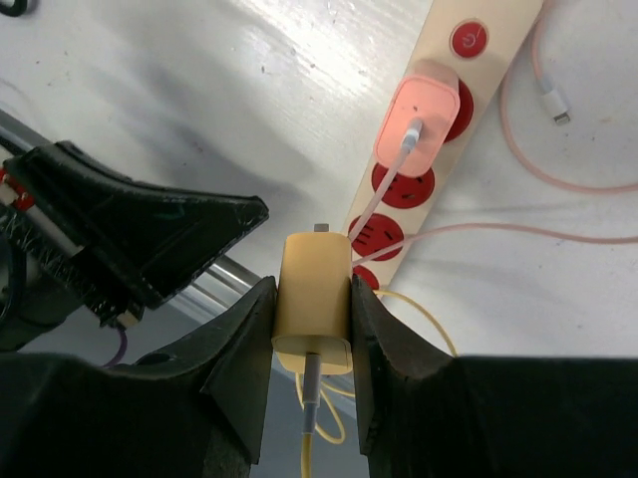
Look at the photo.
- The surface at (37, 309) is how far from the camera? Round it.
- Approximately 0.20 metres
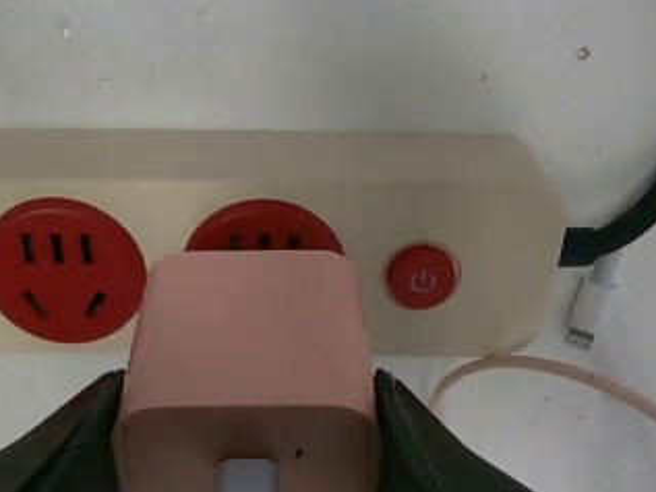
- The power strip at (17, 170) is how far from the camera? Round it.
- Approximately 0.17 metres
